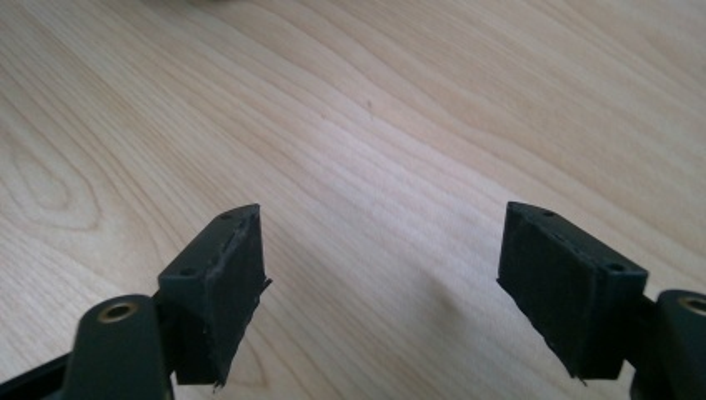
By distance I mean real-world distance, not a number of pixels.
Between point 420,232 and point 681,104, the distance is 147mm.
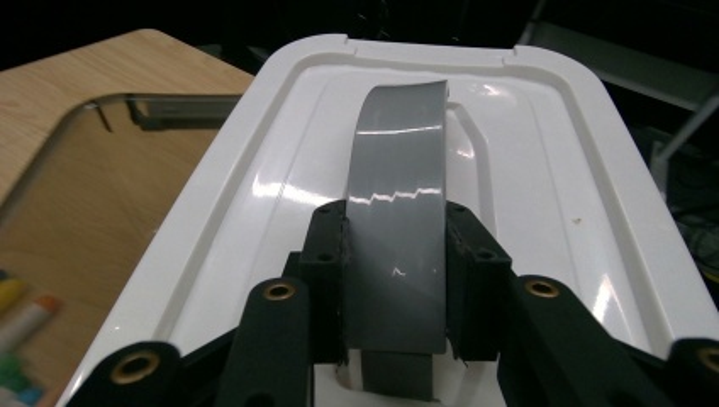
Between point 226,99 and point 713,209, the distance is 1762mm.
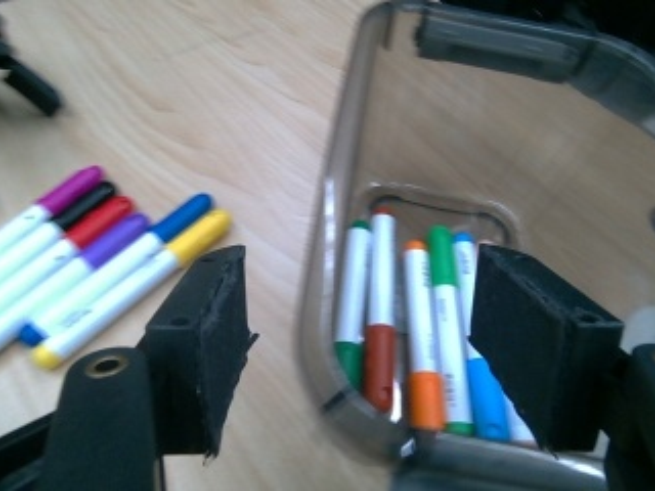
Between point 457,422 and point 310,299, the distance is 136mm.
